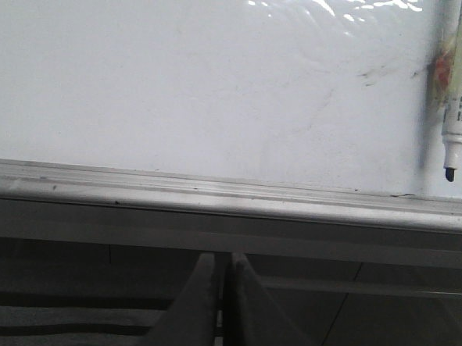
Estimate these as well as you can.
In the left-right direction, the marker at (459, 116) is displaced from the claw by five inches right.
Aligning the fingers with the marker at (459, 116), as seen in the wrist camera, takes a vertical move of one inch up.
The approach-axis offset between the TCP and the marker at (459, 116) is five inches.
